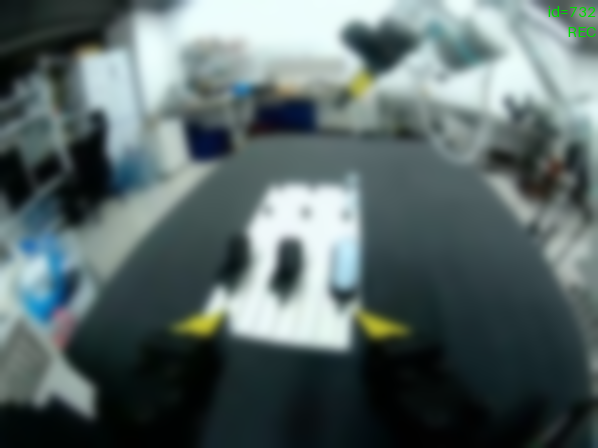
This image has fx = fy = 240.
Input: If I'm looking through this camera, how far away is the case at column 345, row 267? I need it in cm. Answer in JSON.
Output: {"value_cm": 22.0}
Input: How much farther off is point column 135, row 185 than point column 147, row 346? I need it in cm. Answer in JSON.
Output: {"value_cm": 241.9}
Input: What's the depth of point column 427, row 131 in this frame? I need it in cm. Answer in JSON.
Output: {"value_cm": 253.1}
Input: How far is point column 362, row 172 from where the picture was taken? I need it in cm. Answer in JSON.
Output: {"value_cm": 50.4}
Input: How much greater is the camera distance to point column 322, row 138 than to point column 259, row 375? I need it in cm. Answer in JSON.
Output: {"value_cm": 53.2}
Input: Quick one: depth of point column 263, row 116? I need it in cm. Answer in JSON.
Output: {"value_cm": 271.3}
